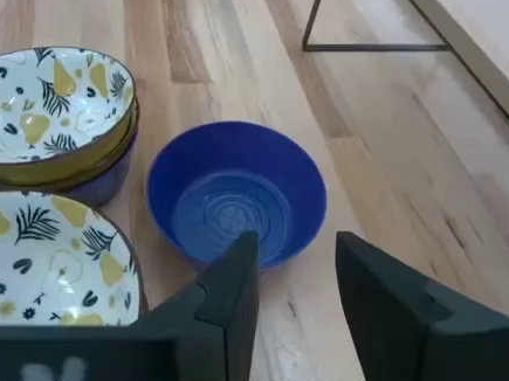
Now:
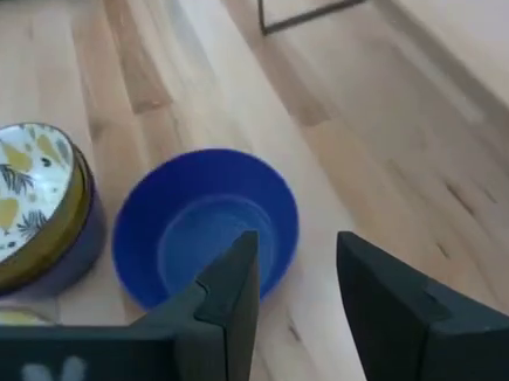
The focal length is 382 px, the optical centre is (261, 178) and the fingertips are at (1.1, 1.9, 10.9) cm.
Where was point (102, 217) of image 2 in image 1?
[131, 162]
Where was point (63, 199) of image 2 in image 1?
[107, 131]
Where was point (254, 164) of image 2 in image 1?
[289, 145]
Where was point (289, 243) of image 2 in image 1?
[306, 228]
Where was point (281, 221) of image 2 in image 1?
[300, 207]
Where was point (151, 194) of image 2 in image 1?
[185, 151]
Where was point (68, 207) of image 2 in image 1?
[109, 141]
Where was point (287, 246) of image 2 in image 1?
[303, 230]
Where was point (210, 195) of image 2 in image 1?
[238, 168]
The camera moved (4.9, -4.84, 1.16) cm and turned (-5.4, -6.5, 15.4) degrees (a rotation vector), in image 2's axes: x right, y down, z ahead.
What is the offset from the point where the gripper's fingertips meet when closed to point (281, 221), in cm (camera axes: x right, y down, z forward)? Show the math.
Match in image 1: (300, 207)
Lens distortion: small
Without the rotation = (300, 207) rotated by (5.4, 6.5, -15.4) degrees = (346, 154)
Parallax in y = 154 - 221 = -67 px
Pixels from centre = 154 - 178 = -24 px
Depth = (focal length * move down - pixels from centre * move ahead) / parallax = (382 * (-4.84) - (-24) * 1.16) / (-67) = (-1848.88 - (-27.84)) / (-67) = -1821.04 / (-67) = 27.2 cm
Right of the camera = (x - centre x) * depth / focal length = (281 - 261) * 27.2 / 382 = 1.4 cm
Down from the camera = (y - centre y) * depth / focal length = (221 - 178) * 27.2 / 382 = 3.1 cm
From the fingertips = (right, down, depth) - fingertips = (1.4, 3.1, 27.2) - (1.1, 1.9, 10.9) = (0.3, 1.2, 16.3) cm
Between the fingers? no
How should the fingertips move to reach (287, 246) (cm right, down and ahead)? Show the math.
Match in image 1: (303, 230)
Lens distortion: small
Without the rotation = (303, 230) rotated by (5.4, 6.5, -15.4) degrees = (354, 176)
Parallax in y = 176 - 246 = -70 px
Pixels from centre = 176 - 178 = -2 px
Depth = (focal length * move down - pixels from centre * move ahead) / parallax = (382 * (-4.84) - (-2) * 1.16) / (-70) = (-1848.88 - (-2.32)) / (-70) = -1846.56 / (-70) = 26.4 cm
Right of the camera = (x - centre x) * depth / focal length = (287 - 261) * 26.4 / 382 = 1.8 cm
Down from the camera = (y - centre y) * depth / focal length = (246 - 178) * 26.4 / 382 = 4.7 cm
From the fingertips = (right, down, depth) - fingertips = (1.8, 4.7, 26.4) - (1.1, 1.9, 10.9) = (0.7, 2.8, 15.5) cm
Between the fingers? no
